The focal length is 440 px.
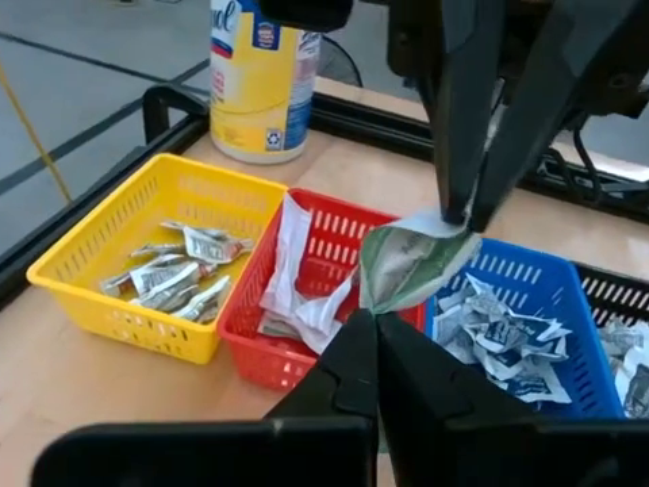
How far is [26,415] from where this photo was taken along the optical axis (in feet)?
0.780

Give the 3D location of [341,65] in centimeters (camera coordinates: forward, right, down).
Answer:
(180.1, 6.9, -73.0)

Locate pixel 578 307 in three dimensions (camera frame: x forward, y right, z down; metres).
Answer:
(0.299, 0.176, 0.045)

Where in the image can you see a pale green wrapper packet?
[407,264]

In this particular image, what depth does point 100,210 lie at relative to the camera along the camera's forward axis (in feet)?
0.949

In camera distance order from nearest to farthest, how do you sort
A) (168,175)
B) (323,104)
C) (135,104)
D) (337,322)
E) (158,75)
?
(337,322) < (168,175) < (323,104) < (135,104) < (158,75)

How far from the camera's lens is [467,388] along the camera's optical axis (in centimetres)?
6.5

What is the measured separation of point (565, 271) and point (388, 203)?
185 millimetres

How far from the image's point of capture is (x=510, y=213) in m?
0.480

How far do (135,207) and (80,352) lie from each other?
11.0cm

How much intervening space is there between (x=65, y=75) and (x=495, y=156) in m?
2.920

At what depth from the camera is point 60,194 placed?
1.670 metres

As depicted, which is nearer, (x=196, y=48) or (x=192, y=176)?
(x=192, y=176)

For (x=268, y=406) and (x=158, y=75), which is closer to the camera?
(x=268, y=406)

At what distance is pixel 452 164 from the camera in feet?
0.305

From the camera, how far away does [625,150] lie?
2.796m

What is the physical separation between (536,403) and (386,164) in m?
0.319

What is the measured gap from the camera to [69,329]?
0.924 feet
